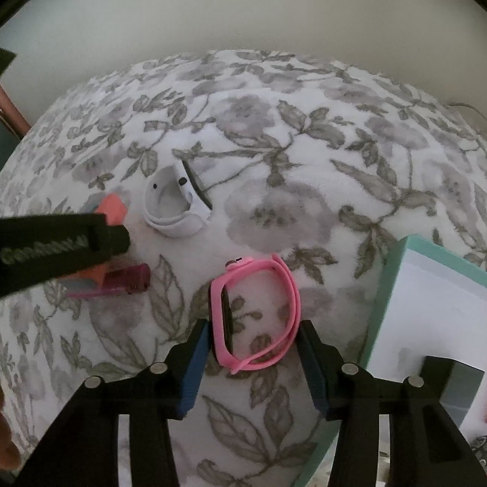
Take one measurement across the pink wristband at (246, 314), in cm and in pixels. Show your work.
Physical span ≈ 4.9 cm
Endpoints: (211, 319), (300, 307)
Span in pixels = √((300 − 211)² + (319 − 307)²) = 90 px
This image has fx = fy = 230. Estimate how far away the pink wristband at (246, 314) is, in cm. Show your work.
Depth = focal length × physical span ÷ span in pixels = 230 × 4.9 ÷ 90 = 12.5 cm
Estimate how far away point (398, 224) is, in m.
0.138
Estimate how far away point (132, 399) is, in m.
0.054
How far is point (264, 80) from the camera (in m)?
0.208
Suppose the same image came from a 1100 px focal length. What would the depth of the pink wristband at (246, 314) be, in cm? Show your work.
Depth = focal length × physical span ÷ span in pixels = 1100 × 4.9 ÷ 90 = 59.9 cm
